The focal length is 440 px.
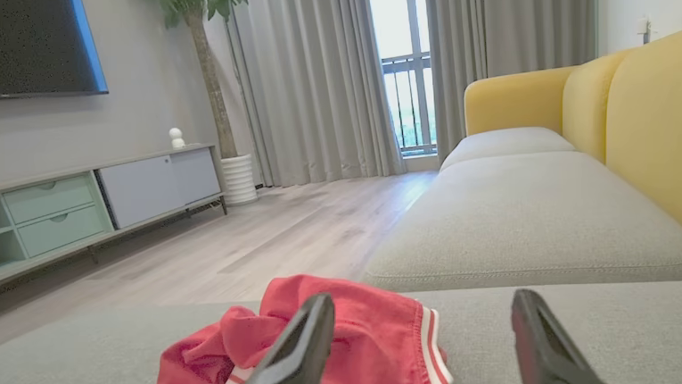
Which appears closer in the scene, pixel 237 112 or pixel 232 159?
pixel 232 159

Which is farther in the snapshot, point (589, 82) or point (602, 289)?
point (589, 82)

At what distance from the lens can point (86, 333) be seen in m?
0.56

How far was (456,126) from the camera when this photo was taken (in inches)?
147.57

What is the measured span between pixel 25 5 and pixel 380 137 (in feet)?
7.89

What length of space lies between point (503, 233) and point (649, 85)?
0.64 metres

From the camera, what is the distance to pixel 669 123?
2.714 ft

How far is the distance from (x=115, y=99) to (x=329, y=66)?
5.484 ft

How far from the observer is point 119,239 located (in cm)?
304.4

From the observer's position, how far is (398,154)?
3.96 metres

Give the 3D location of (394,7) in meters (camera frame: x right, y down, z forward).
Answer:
(0.459, -1.504, 3.897)

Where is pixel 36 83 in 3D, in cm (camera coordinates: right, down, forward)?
(-149.9, -52.1, 254.3)

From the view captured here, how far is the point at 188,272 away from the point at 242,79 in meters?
2.60

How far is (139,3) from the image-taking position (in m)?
3.40

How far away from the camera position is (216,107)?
3.66 meters

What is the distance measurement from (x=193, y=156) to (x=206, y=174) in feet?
0.49

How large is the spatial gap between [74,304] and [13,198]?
52.1cm

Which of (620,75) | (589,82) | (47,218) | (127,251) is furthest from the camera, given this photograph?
(127,251)

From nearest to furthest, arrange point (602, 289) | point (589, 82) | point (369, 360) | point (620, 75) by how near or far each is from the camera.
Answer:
point (369, 360), point (602, 289), point (620, 75), point (589, 82)

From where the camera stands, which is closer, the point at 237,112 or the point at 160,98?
the point at 160,98

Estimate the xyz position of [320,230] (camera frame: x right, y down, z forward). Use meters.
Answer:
(-0.108, 0.211, 2.421)

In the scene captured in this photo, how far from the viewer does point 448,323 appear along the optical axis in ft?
1.28

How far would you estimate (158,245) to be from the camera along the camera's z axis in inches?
107.92
